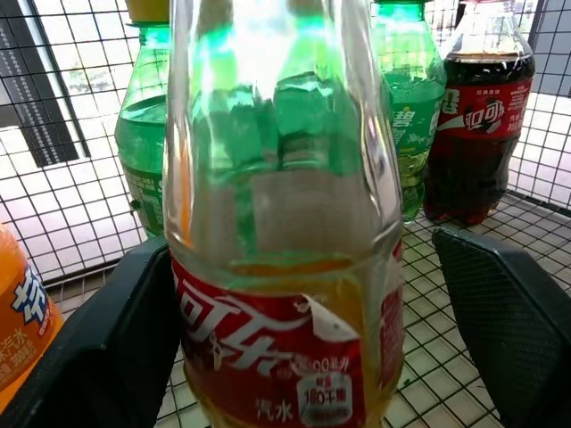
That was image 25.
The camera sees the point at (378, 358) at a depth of 7 centimeters.
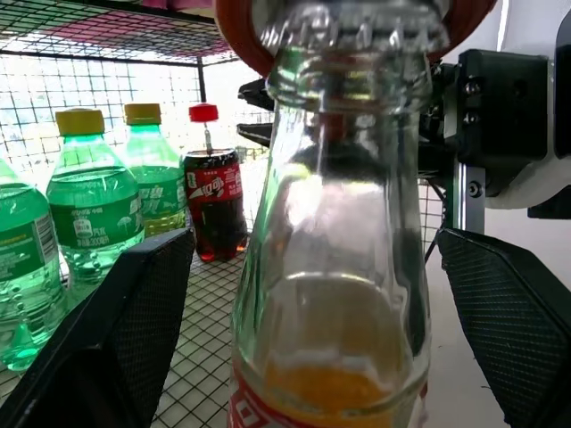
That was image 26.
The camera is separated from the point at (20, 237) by 21 centimeters.
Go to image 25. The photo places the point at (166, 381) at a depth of 8 centimeters.
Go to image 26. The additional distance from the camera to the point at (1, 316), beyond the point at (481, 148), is 9 centimeters.
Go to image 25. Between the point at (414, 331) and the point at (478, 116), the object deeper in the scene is the point at (478, 116).
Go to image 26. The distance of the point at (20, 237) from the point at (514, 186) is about 26 centimeters.
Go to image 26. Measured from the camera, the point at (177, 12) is 20 centimeters away.
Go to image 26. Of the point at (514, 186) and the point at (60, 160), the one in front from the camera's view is the point at (514, 186).
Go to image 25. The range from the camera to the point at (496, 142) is 23 centimeters.
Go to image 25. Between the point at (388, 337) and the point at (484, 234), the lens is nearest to the point at (388, 337).
